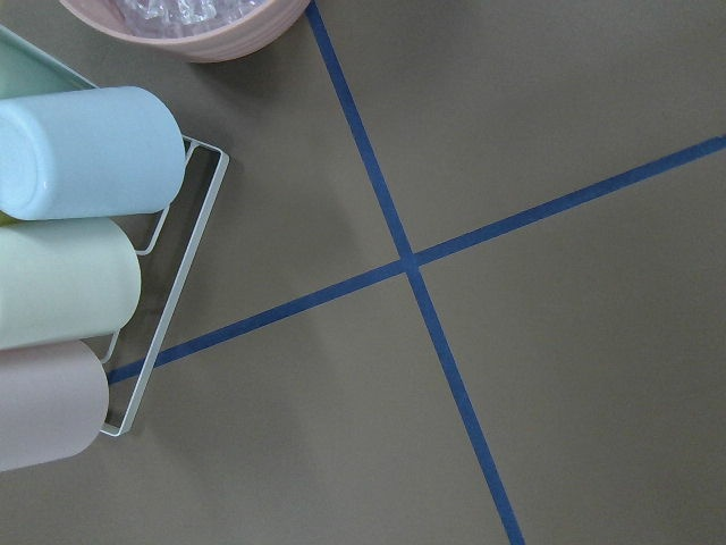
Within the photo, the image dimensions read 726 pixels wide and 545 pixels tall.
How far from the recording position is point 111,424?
1.328 ft

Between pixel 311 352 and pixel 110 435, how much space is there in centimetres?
16.3

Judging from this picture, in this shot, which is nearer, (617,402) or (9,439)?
(9,439)

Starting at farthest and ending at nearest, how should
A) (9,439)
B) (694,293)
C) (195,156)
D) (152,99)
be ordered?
(195,156) > (694,293) > (152,99) > (9,439)

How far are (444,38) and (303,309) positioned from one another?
0.227 metres

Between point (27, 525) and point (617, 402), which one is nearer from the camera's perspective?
point (617, 402)

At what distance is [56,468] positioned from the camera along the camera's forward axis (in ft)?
1.345

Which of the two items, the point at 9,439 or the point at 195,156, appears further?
the point at 195,156

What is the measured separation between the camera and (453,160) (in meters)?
0.388

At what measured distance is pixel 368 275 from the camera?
0.391 metres

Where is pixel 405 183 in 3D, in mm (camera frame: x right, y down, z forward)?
(31, -68, 391)

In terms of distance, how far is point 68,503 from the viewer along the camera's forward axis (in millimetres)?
408

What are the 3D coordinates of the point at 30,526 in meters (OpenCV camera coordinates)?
(-0.261, 0.196, 0.411)

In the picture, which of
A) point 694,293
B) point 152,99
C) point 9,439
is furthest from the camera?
point 694,293

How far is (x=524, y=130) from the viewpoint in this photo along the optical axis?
38.4cm

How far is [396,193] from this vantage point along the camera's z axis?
392 millimetres

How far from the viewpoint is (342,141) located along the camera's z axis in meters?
0.397

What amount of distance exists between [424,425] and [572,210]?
187 millimetres

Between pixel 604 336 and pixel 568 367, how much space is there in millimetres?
33

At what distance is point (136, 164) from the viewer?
0.290 metres

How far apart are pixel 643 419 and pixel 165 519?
0.358m

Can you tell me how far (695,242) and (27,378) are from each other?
1.405ft

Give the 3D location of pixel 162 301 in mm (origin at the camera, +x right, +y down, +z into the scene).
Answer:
(-154, 20, 405)
